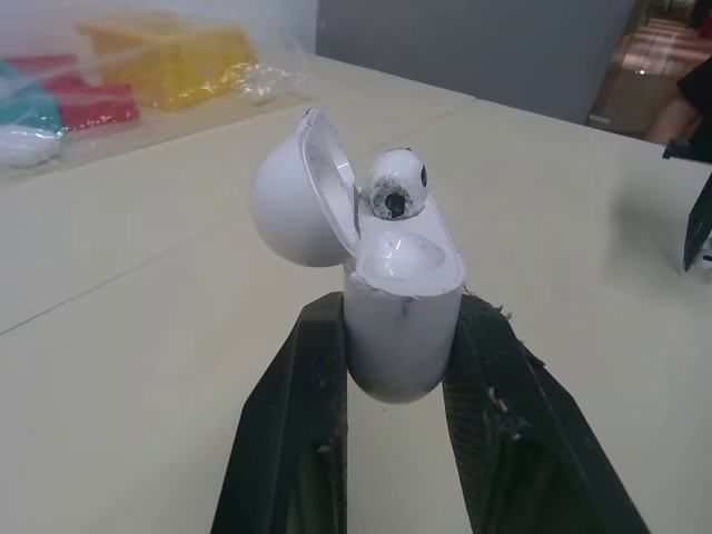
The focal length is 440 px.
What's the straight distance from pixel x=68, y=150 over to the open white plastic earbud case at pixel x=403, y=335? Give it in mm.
390 millimetres.
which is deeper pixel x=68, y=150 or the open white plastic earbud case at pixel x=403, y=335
Pixel x=68, y=150.
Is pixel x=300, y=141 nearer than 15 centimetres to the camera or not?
Yes.
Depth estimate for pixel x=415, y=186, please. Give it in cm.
7.6 centimetres.
